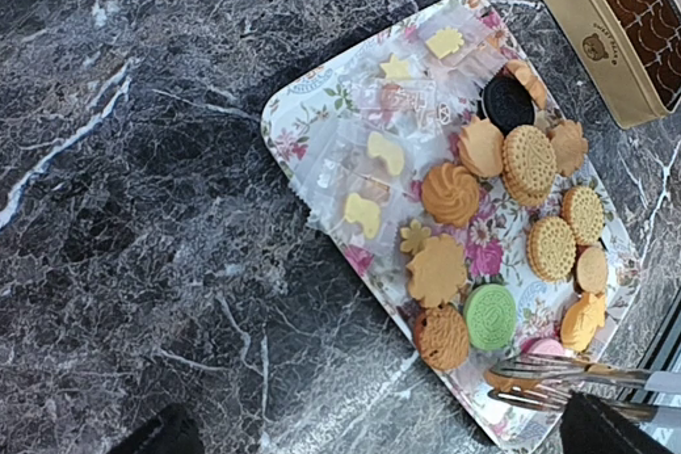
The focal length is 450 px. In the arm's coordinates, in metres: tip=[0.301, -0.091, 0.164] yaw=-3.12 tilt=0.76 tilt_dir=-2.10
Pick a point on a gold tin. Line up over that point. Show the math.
Gold tin: at (618, 16)
Where the gripper would land: (258, 347)
Error right in the image ≈ 0.300 m
Error up in the image ≈ 0.264 m
Image right, in the arm's axes = (cos(yaw), sin(yaw)) = (cos(-3.12), sin(-3.12)) = (-1.000, -0.022)
Image up, in the arm's axes = (-sin(yaw), cos(yaw)) = (0.022, -1.000)
Move = error right · image right + error up · image up = 0.300 · (-1.000, -0.022) + 0.264 · (0.022, -1.000) = (-0.294, -0.271) m
Target = tip + move = (0.301, -0.091) + (-0.294, -0.271) = (0.007, -0.362) m
Length of the move = √((-0.294)² + (-0.271)²) = 0.400 m
Already lined up (within 0.02 m)? 0.400 ≥ 0.02, so no
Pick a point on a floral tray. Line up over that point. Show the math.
Floral tray: at (303, 108)
Where the gripper would land: (258, 347)
Error right in the image ≈ 0.022 m
Error up in the image ≈ 0.134 m
Image right, in the arm's axes = (cos(yaw), sin(yaw)) = (cos(-3.12), sin(-3.12)) = (-1.000, -0.022)
Image up, in the arm's axes = (-sin(yaw), cos(yaw)) = (0.022, -1.000)
Move = error right · image right + error up · image up = 0.022 · (-1.000, -0.022) + 0.134 · (0.022, -1.000) = (-0.019, -0.134) m
Target = tip + move = (0.301, -0.091) + (-0.019, -0.134) = (0.282, -0.225) m
Length of the move = √((-0.019)² + (-0.134)²) = 0.135 m
Already lined up (within 0.02 m)? 0.135 ≥ 0.02, so no
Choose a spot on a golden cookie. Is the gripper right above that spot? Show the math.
Golden cookie: at (450, 186)
Where the gripper would land: (258, 347)
Error right in the image ≈ 0.113 m
Error up in the image ≈ 0.093 m
Image right, in the arm's axes = (cos(yaw), sin(yaw)) = (cos(-3.12), sin(-3.12)) = (-1.000, -0.022)
Image up, in the arm's axes = (-sin(yaw), cos(yaw)) = (0.022, -1.000)
Move = error right · image right + error up · image up = 0.113 · (-1.000, -0.022) + 0.093 · (0.022, -1.000) = (-0.111, -0.095) m
Target = tip + move = (0.301, -0.091) + (-0.111, -0.095) = (0.190, -0.186) m
Length of the move = √((-0.111)² + (-0.095)²) = 0.146 m
Lined up (within 0.02 m)? 0.146 ≥ 0.02, so no
